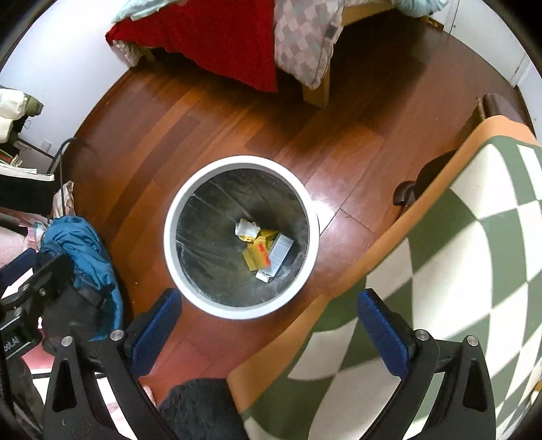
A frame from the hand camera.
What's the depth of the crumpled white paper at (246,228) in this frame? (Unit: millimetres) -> That's 525 millimetres.
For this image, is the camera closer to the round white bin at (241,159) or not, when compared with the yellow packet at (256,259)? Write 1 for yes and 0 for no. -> 1
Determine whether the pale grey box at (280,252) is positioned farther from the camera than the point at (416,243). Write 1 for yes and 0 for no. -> 1
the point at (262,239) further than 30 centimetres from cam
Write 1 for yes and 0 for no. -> 1
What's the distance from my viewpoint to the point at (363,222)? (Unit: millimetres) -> The camera is 545 millimetres from the point at (363,222).
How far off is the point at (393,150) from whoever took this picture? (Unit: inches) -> It's about 22.1 inches away.
